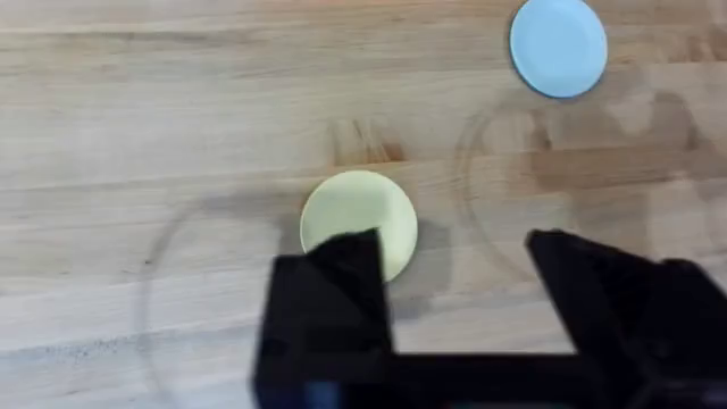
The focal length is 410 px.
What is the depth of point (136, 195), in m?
0.376
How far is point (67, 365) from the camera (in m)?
0.361
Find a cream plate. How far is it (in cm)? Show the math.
Location: (358, 216)
Edges: (306, 200), (417, 239)
Apparent size = sqrt((417 - 306)**2 + (239 - 200)**2) = 118 px
Real size ~ 11.5 cm
Depth = focal length * real size / apparent size = 410 * 11.5 / 118 = 40.0 cm
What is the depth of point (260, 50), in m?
0.401
